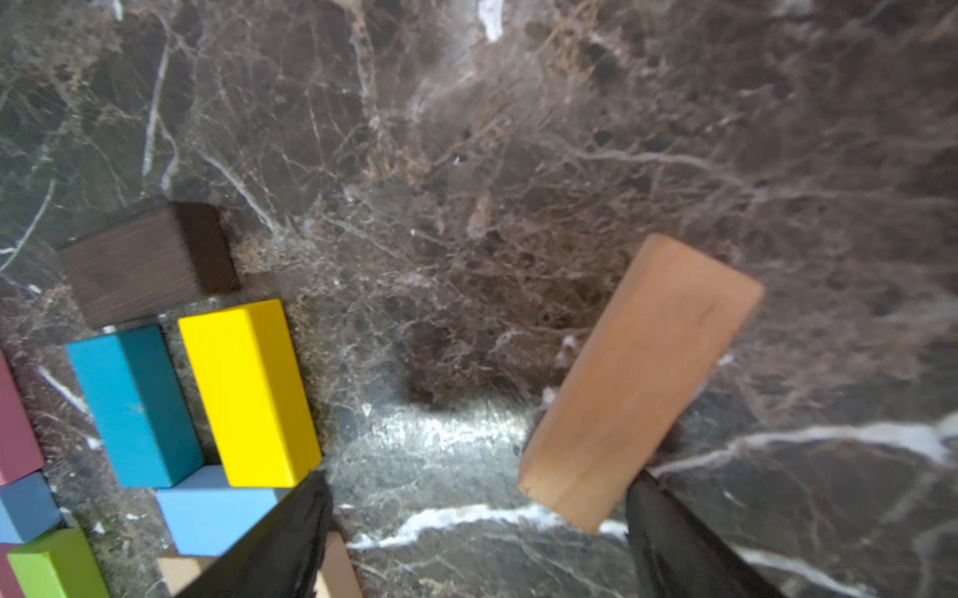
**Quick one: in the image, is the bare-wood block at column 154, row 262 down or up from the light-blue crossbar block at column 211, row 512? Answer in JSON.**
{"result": "up"}

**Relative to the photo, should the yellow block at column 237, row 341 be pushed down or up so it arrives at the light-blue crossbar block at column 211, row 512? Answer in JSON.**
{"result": "down"}

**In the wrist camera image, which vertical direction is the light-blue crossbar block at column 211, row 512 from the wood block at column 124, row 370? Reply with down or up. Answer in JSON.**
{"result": "down"}

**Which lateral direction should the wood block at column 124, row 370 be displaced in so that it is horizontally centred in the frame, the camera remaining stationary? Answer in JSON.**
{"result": "right"}

